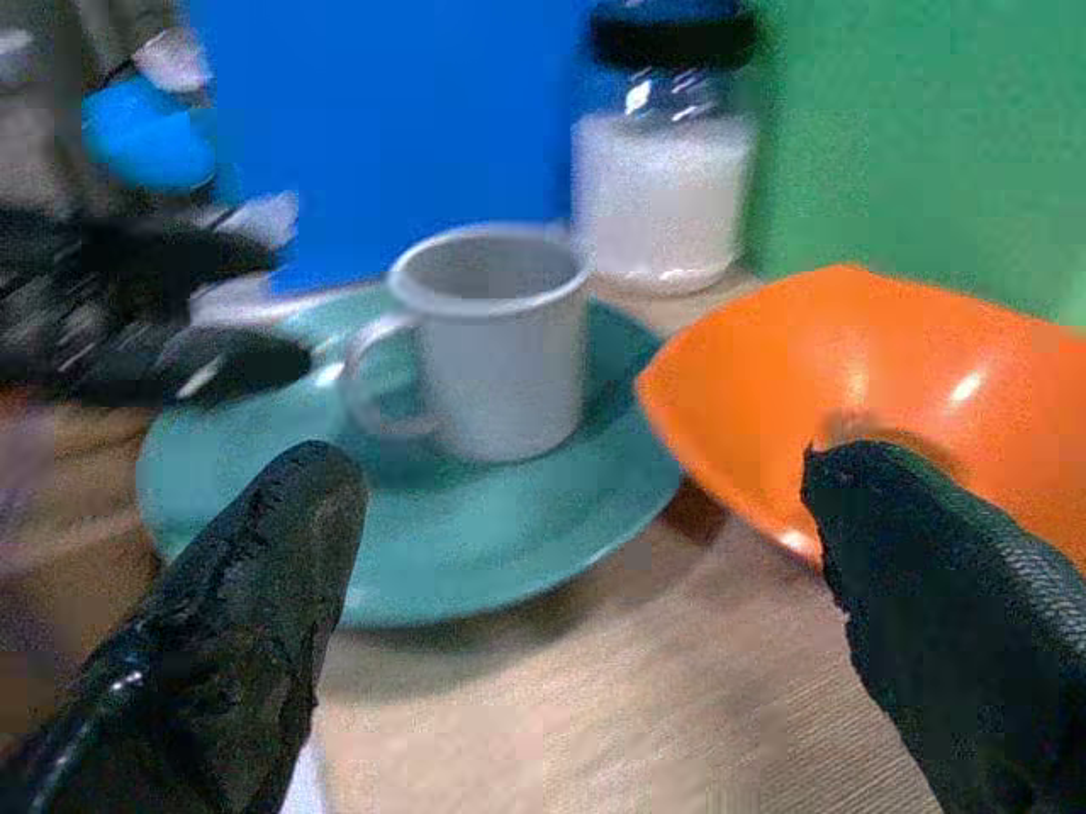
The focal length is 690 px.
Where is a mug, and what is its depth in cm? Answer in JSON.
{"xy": [503, 368], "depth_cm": 27.1}
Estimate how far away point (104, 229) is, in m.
0.221
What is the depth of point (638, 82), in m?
0.376
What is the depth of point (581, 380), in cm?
30.5
